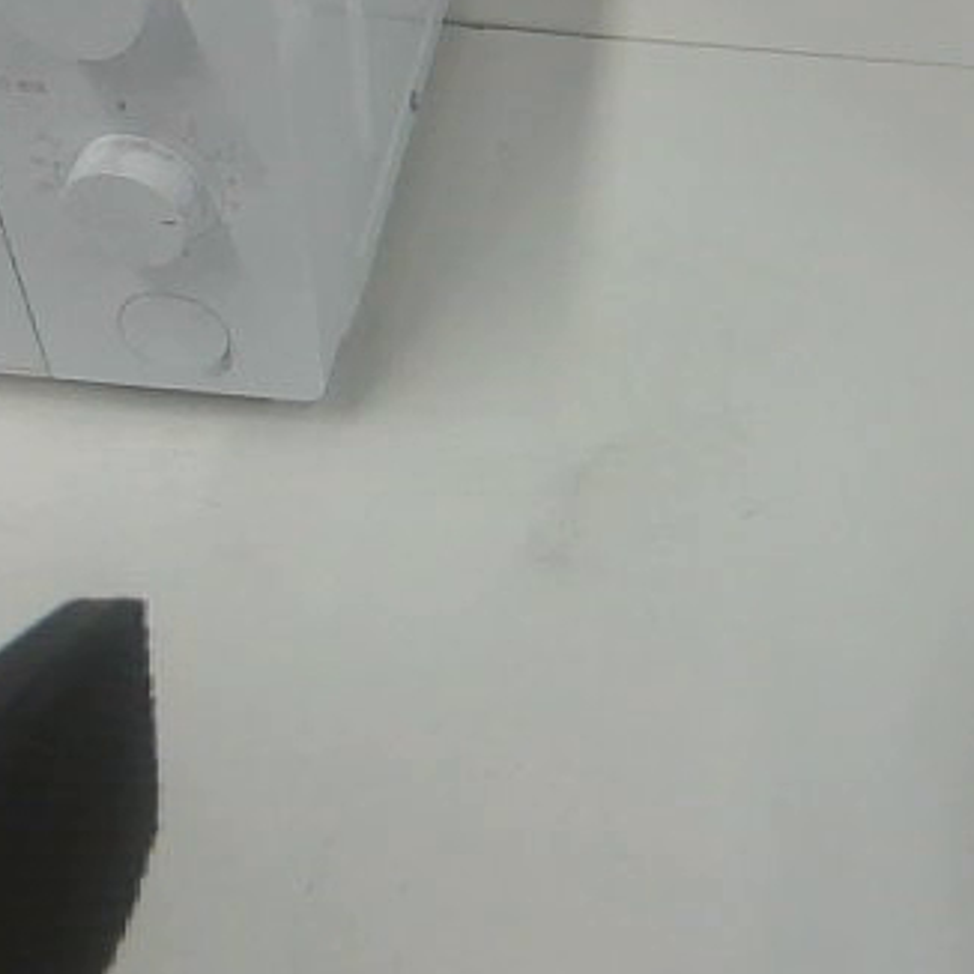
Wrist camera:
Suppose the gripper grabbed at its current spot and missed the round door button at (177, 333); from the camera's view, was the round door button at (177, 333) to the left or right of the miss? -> Left.
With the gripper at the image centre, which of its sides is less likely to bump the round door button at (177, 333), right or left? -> Right.
